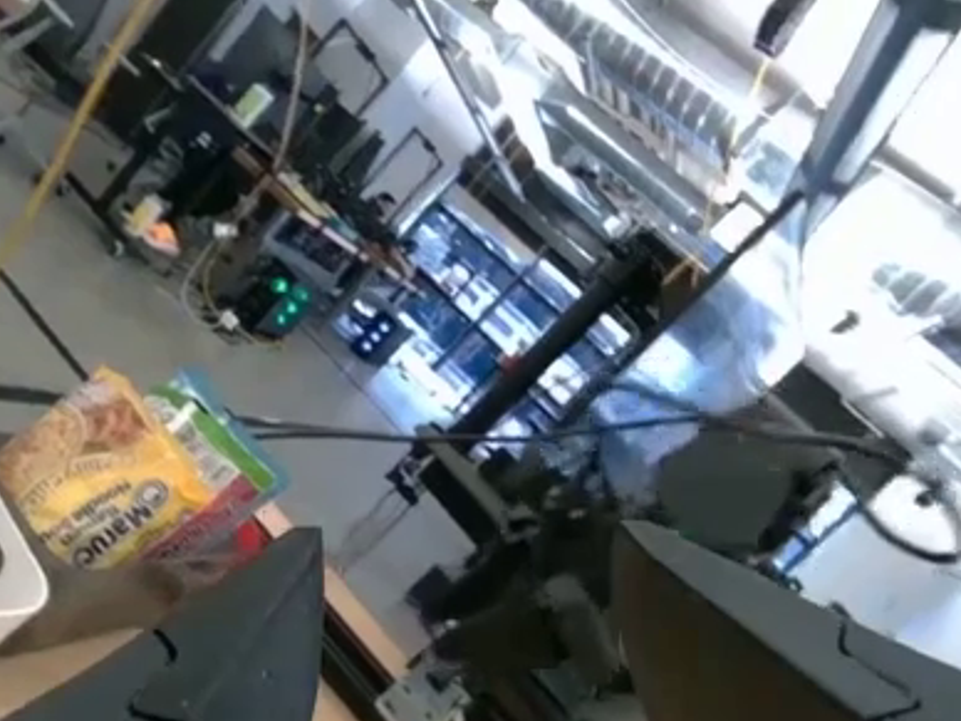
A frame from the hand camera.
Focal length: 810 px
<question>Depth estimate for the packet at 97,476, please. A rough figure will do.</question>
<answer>0.50 meters.</answer>
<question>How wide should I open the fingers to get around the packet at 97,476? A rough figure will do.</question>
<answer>0.10 meters.</answer>
